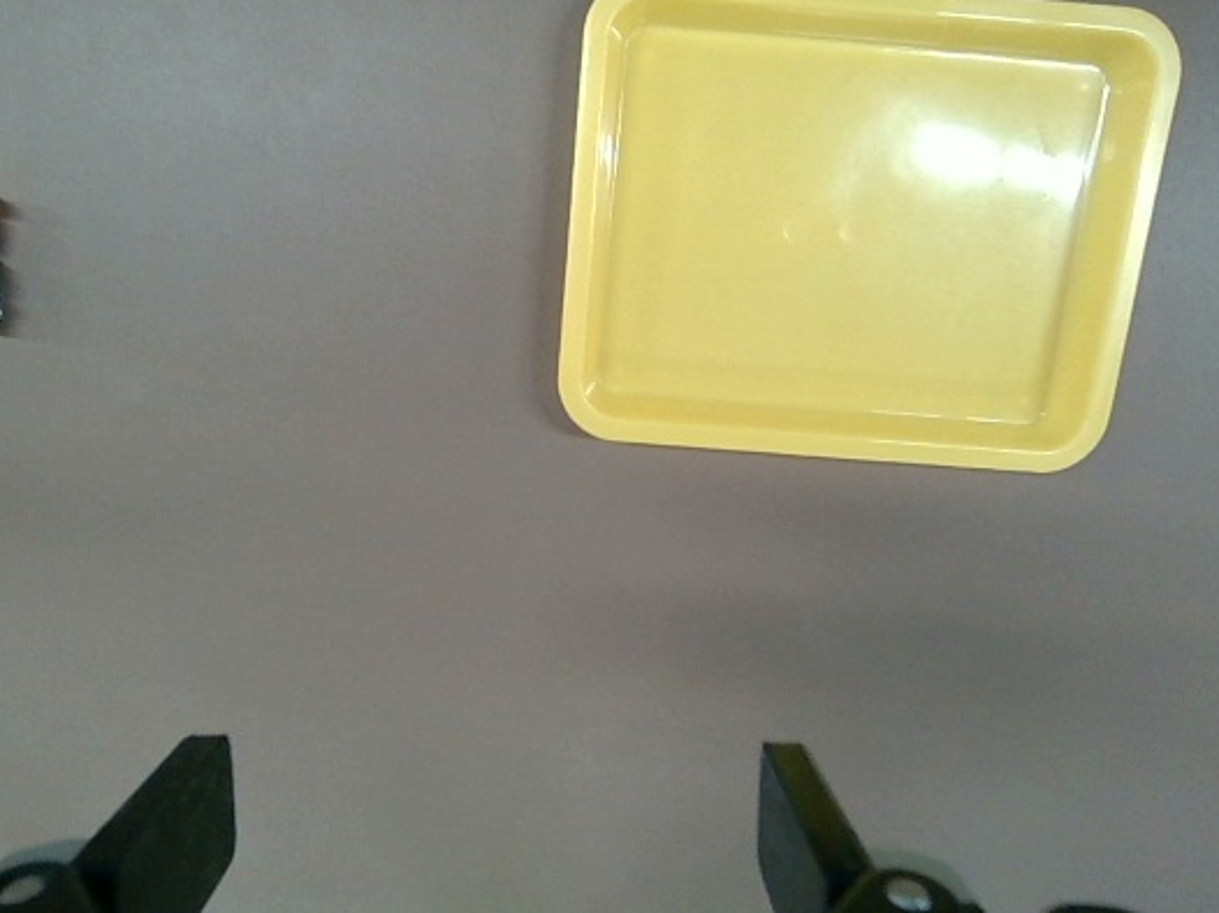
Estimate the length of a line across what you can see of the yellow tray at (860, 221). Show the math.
Actual size ≈ 33.4 cm
Opposite edges: (574, 199), (1144, 244)
Size in pixels = √((1144 − 574)² + (244 − 199)²) = 572 px
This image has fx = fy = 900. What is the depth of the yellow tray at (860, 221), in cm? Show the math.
Distance = focal length × actual size ÷ size in pixels = 900 × 33.4 ÷ 572 = 52.6 cm
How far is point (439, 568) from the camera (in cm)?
58.8
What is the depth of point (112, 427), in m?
0.57
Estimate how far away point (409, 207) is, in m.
0.54
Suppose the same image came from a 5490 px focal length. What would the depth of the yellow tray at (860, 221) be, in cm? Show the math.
Distance = focal length × actual size ÷ size in pixels = 5490 × 33.4 ÷ 572 = 320.6 cm
